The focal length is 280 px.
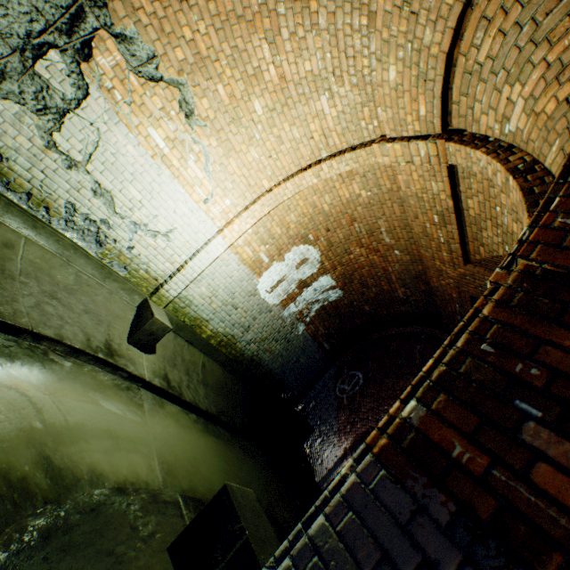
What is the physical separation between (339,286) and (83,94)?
5603 mm

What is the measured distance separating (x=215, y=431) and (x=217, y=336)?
6.24ft

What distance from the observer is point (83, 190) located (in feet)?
12.1

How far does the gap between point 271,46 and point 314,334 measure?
5.82m

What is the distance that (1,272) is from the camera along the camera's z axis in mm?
2949

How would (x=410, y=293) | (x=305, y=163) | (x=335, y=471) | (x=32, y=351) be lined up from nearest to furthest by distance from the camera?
1. (x=32, y=351)
2. (x=305, y=163)
3. (x=410, y=293)
4. (x=335, y=471)

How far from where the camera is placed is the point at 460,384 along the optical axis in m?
1.12

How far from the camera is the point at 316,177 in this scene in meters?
4.83

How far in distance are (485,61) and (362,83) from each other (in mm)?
1489

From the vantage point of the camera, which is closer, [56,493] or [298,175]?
[56,493]

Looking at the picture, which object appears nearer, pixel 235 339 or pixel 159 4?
pixel 159 4

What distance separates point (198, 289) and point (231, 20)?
3879 millimetres

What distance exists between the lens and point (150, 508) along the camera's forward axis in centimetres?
211

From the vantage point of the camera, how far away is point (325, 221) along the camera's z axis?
5.70 metres

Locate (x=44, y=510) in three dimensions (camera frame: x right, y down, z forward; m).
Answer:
(-1.32, 1.23, 1.56)

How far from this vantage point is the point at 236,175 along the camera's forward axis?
480 centimetres

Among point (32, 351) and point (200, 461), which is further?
point (200, 461)

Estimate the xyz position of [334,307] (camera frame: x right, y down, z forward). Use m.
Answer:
(1.27, 0.58, 7.30)

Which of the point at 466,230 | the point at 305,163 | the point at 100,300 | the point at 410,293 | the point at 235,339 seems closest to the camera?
the point at 100,300

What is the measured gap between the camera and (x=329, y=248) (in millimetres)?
6152

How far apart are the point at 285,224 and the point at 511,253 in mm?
4339

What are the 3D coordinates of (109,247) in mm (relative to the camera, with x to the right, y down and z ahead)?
(-2591, -560, 4219)

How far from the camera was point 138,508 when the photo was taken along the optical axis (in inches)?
80.0
